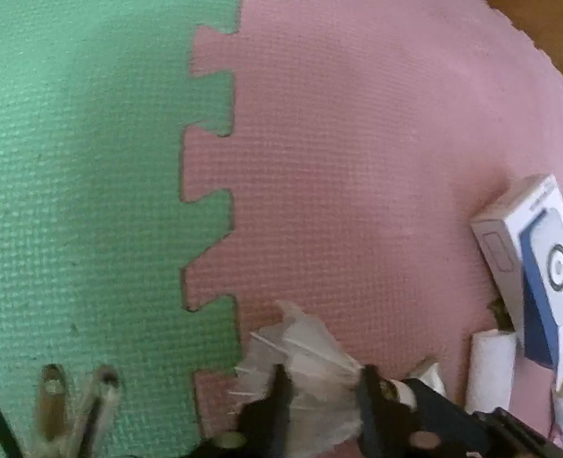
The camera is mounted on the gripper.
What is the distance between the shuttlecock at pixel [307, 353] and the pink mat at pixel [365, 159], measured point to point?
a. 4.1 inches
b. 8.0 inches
a
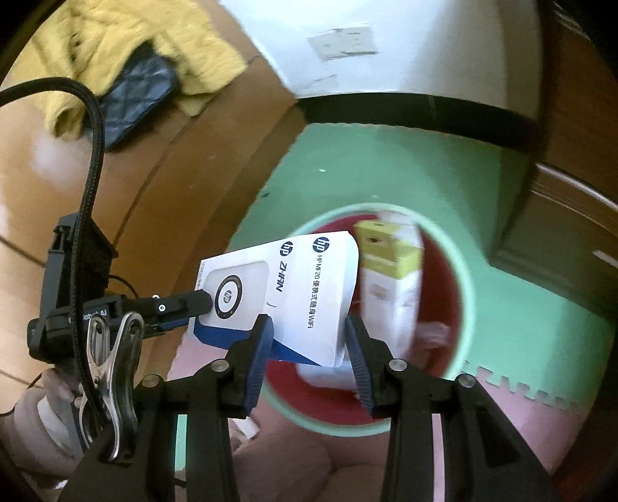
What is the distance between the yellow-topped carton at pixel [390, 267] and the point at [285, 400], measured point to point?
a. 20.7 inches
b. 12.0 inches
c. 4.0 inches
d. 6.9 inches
d
